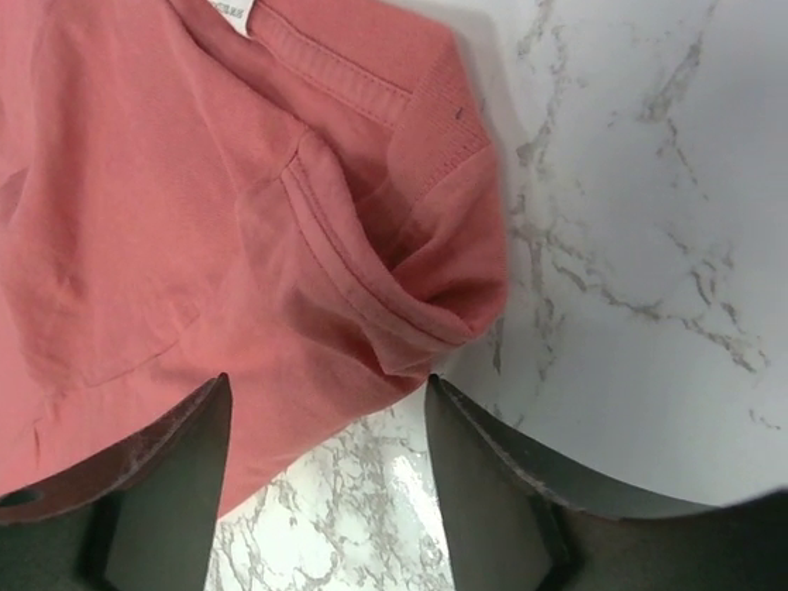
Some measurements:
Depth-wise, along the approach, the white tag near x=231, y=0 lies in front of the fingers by 11.4 centimeters.
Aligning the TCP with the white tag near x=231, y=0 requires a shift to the left.
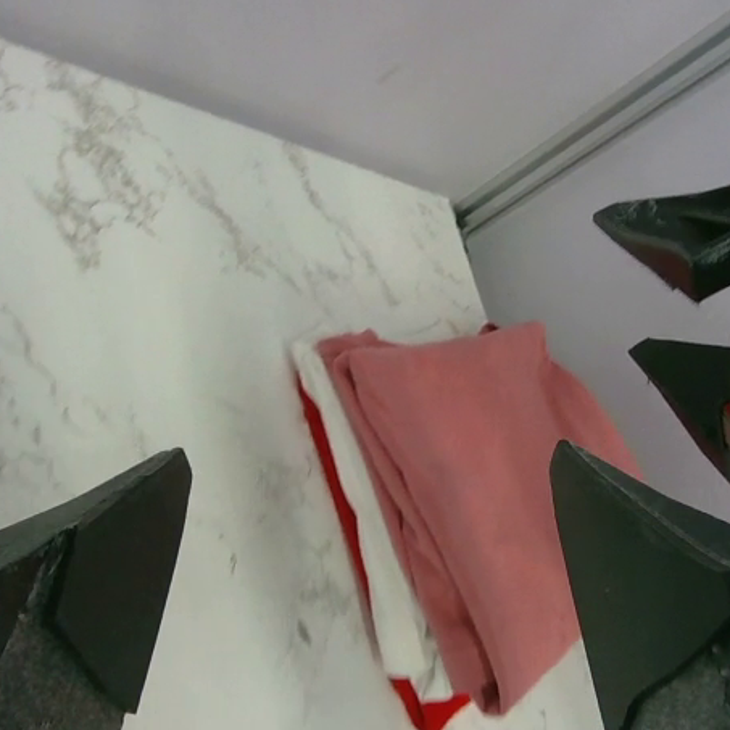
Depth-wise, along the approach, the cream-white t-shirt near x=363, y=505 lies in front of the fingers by 9.0 centimeters.
